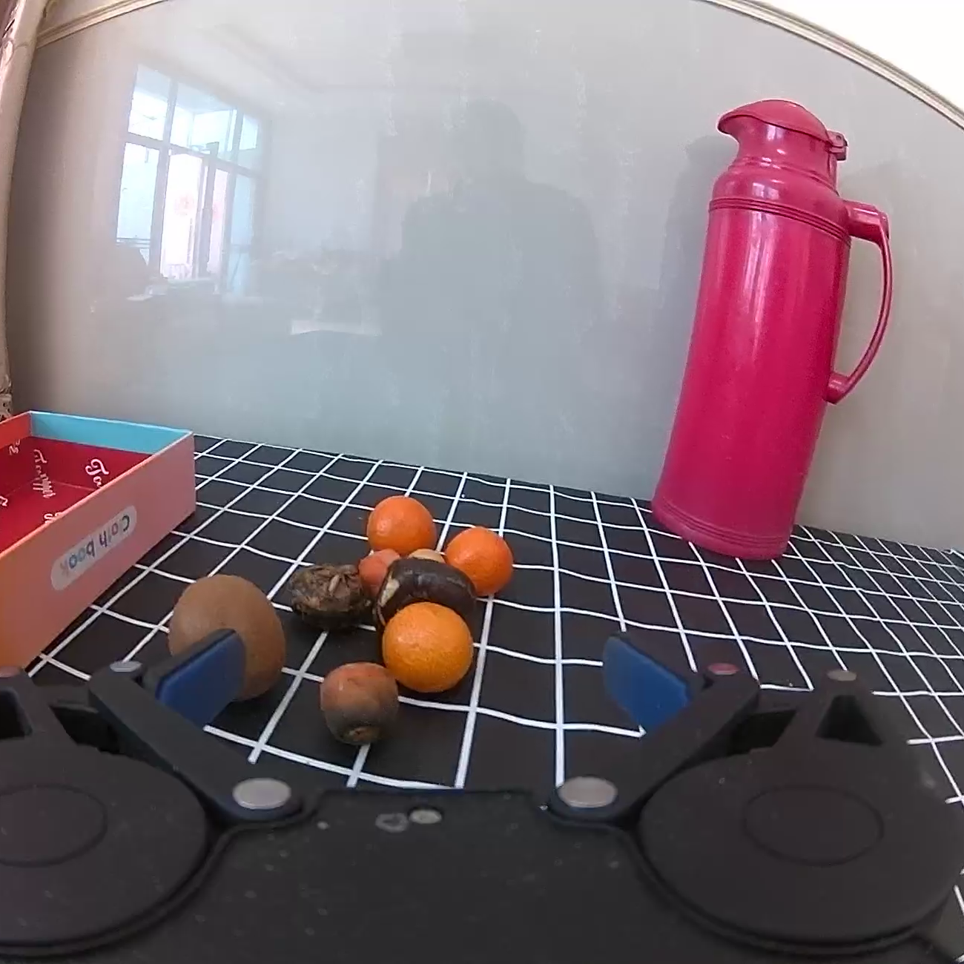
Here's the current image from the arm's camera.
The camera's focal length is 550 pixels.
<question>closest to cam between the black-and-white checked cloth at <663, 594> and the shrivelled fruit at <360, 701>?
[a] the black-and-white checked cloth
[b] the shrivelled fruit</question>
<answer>[b] the shrivelled fruit</answer>
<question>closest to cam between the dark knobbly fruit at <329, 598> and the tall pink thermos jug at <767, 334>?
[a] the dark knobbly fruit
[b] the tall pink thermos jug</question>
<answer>[a] the dark knobbly fruit</answer>
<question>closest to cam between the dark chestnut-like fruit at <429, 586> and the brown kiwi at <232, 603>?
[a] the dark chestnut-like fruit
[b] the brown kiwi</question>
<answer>[b] the brown kiwi</answer>
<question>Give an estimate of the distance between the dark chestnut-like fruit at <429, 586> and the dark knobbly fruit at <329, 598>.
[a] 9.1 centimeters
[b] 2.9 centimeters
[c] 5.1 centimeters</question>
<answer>[c] 5.1 centimeters</answer>
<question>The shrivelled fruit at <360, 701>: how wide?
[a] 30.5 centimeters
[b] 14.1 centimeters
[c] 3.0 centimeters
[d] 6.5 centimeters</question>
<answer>[c] 3.0 centimeters</answer>
